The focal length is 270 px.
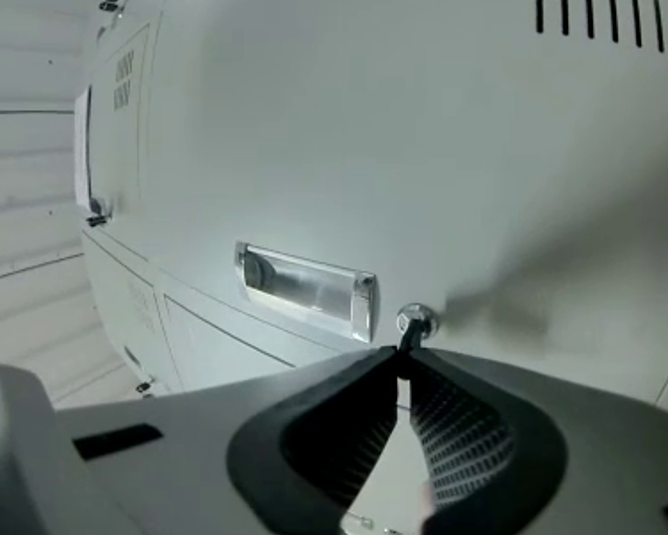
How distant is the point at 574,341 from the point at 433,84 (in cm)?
13.7

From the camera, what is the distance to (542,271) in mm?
94

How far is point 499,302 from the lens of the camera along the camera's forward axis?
109 mm

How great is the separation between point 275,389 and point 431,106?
120 mm

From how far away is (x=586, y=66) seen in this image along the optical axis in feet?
0.18

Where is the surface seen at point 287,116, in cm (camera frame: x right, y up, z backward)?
(-2.9, 8.2, -13.8)

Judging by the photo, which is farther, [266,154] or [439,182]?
[266,154]

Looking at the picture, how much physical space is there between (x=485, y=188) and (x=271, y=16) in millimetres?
161

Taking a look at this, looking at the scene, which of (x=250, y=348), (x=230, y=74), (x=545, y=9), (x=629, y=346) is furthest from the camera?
(x=250, y=348)

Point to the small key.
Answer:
(403, 336)

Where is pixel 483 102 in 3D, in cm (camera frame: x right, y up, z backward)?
(5.9, 6.7, -8.5)

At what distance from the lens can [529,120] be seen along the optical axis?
77 millimetres

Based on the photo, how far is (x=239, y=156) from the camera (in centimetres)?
16.7

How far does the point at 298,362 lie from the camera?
0.655ft

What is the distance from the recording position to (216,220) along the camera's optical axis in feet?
0.65

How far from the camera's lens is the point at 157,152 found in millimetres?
229

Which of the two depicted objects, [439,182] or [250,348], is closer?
[439,182]

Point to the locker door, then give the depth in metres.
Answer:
(505, 131), 0.084 metres

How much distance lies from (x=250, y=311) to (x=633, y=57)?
268mm
